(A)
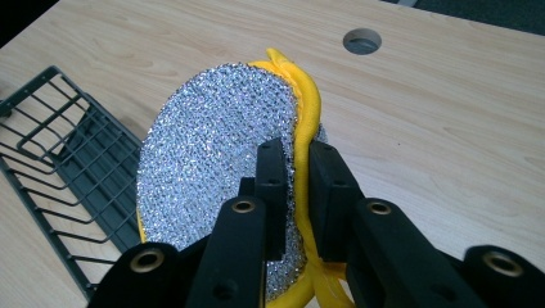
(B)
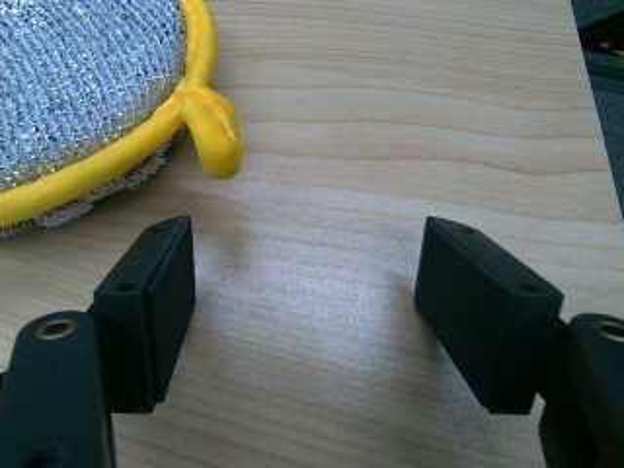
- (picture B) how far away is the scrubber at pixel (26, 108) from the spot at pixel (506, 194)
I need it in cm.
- 13.3 cm
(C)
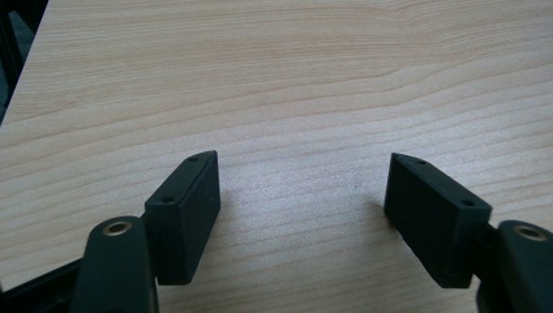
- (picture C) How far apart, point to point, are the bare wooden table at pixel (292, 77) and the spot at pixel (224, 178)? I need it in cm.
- 6.3 cm
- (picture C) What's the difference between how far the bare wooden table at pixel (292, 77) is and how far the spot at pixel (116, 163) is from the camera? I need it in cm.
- 2.4 cm
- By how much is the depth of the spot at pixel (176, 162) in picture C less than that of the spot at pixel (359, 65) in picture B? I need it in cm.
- 3.3 cm
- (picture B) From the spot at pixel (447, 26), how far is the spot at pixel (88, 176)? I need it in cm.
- 14.2 cm
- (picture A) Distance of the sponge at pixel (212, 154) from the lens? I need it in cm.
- 10.7 cm
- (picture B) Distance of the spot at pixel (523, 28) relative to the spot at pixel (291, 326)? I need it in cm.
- 14.6 cm
